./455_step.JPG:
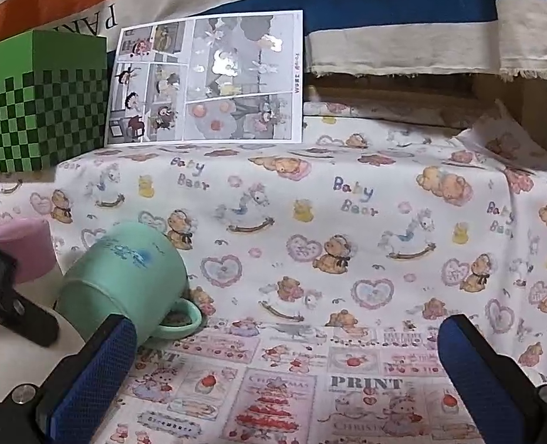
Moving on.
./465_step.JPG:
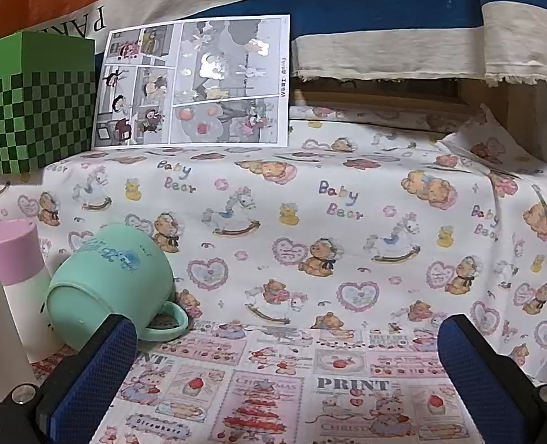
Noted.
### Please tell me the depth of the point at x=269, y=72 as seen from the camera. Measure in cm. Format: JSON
{"answer_cm": 37.1}

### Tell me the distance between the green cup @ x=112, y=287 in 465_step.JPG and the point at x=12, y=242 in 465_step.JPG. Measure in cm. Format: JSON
{"answer_cm": 9.1}

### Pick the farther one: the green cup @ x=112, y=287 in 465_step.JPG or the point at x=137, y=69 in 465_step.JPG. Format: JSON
{"answer": "point at x=137, y=69 in 465_step.JPG"}

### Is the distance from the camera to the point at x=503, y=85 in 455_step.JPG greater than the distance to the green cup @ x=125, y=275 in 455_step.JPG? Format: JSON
{"answer": true}

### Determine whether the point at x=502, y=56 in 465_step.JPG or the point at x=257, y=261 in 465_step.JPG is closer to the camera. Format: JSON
{"answer": "point at x=502, y=56 in 465_step.JPG"}

